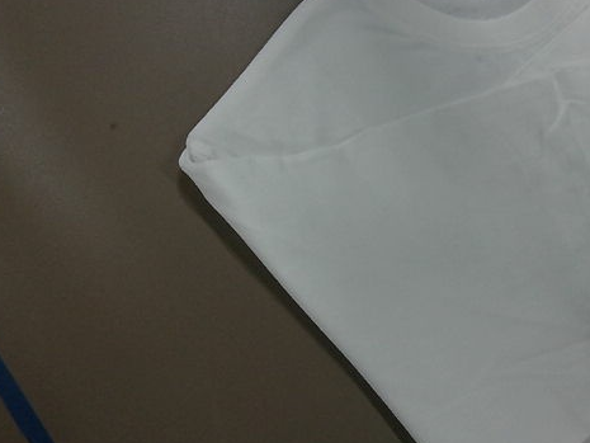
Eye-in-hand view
Please verify whether the lens is less than 15 cm from the spot at column 69, row 133. Return a boolean.
=> False
The spot at column 292, row 403 is less than 13 cm from camera, true? Return a boolean.
=> False
I want to know how far the spot at column 227, row 136 is from the camera. (in cm) Leave out the unit.
=> 35.0
What distance separates the spot at column 105, row 406 from the spot at column 227, row 136 in cm? Leave out the unit.
=> 16.3
From the camera, how far is the spot at column 231, row 75 in cm? Leave out the unit.
=> 36.3
